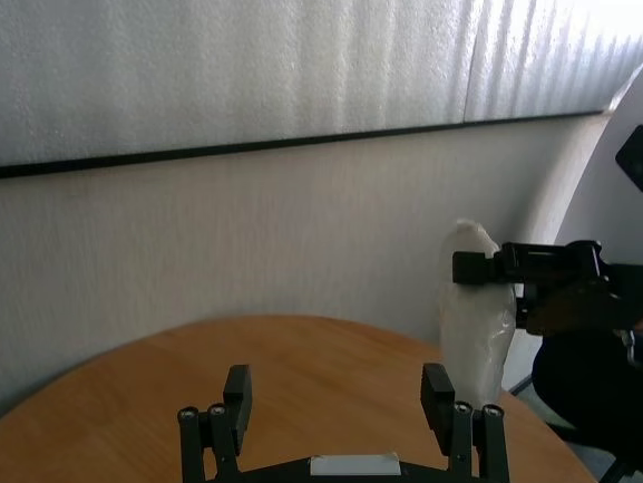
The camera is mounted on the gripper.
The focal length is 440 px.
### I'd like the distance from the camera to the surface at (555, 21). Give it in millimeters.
930 mm

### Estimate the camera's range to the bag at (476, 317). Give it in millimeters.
249 mm

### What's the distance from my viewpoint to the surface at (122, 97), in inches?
17.8 in

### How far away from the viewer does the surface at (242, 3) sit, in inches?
19.7 in

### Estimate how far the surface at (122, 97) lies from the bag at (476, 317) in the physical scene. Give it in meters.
0.407 m

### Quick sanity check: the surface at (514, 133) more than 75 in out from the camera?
No

